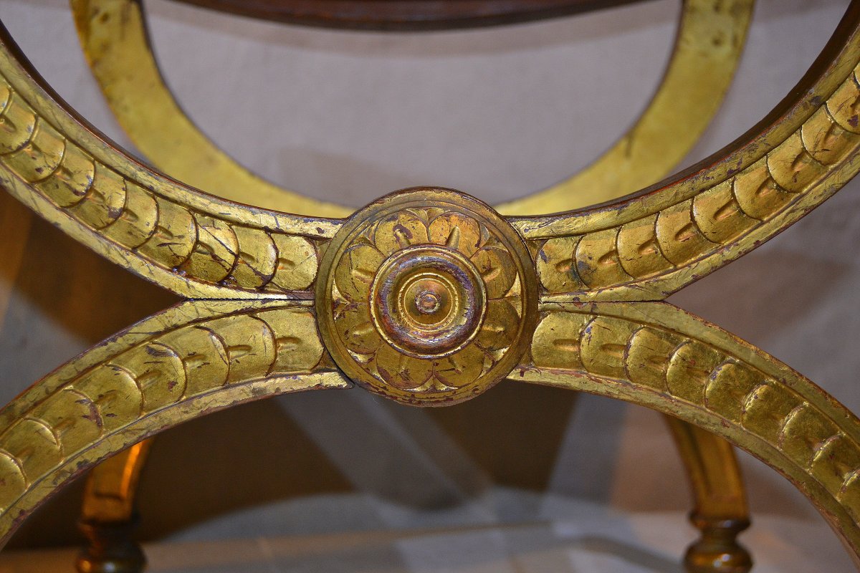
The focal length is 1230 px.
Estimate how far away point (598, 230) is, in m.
0.520
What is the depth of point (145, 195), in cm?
51.1
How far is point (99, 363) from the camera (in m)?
0.516
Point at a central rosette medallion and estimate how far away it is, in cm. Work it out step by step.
Location: (426, 296)
Endpoints: (317, 293), (534, 300)
Size in pixels = √((534 - 317)² + (300 - 293)²) = 217 px
Physical size ≈ 9.0 cm
Distance from the camera = focal length × physical size / size in pixels = 1230 × 9.0 / 217 = 51.0 cm
